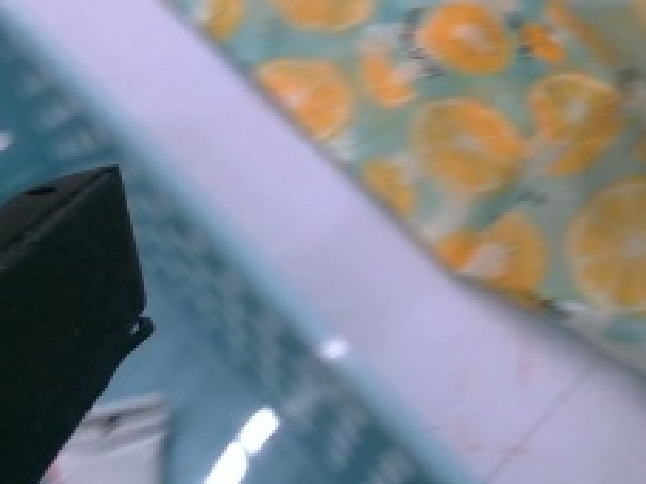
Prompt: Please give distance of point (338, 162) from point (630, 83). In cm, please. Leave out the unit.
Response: 11.6

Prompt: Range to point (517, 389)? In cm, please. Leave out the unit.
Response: 21.4

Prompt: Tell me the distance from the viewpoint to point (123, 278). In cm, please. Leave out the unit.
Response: 8.6

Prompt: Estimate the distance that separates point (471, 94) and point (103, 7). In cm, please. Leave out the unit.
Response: 17.8

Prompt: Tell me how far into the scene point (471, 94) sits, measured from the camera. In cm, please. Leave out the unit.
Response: 27.7

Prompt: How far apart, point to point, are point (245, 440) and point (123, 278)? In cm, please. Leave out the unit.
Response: 13.1

